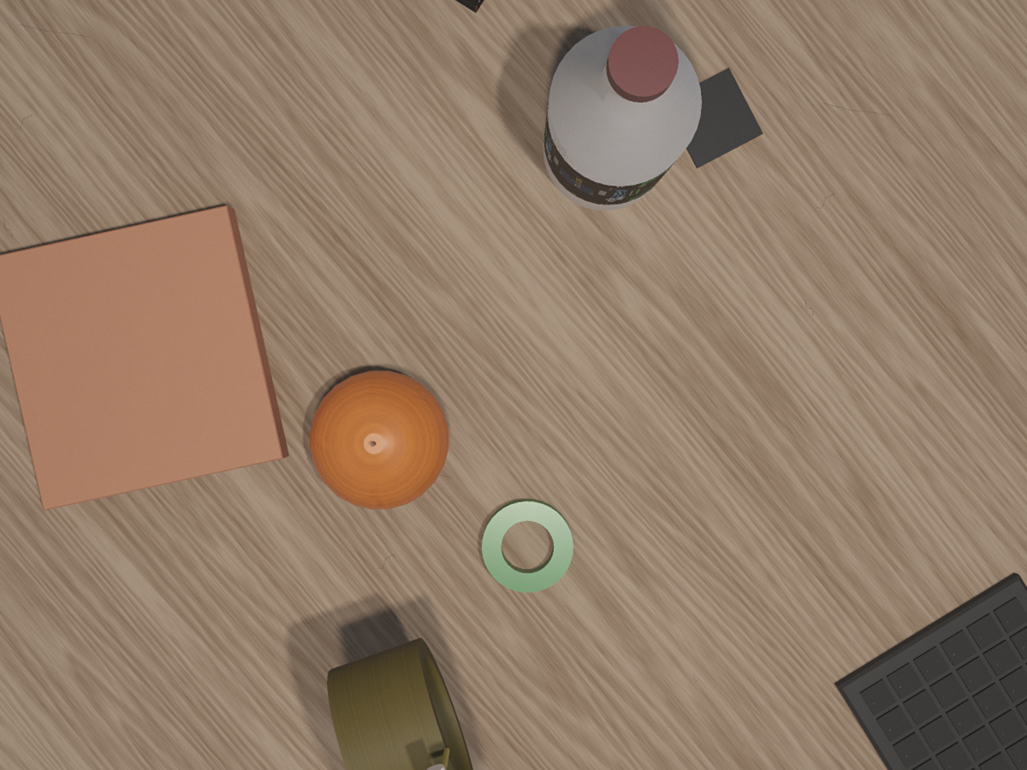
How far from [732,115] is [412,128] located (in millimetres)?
196

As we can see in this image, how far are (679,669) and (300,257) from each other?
34.5cm

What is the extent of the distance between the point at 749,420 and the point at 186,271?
1.160 ft

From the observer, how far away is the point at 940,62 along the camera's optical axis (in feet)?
3.23

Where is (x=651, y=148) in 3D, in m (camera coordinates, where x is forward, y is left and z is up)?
(0.778, -0.067, 0.114)

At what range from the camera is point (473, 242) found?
3.242ft

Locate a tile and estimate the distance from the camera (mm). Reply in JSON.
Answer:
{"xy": [721, 120], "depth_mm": 983}

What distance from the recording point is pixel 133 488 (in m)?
0.96

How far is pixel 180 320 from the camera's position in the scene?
3.156ft

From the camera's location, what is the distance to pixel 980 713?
3.216ft

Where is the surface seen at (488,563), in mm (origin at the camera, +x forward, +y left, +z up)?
(974, 15, -108)

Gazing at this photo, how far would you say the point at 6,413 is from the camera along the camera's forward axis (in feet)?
3.25

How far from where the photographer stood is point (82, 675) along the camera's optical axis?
99.5 centimetres

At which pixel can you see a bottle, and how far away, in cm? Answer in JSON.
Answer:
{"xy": [619, 115], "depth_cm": 74.7}

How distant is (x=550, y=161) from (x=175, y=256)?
23.3cm

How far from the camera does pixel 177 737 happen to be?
39.20 inches
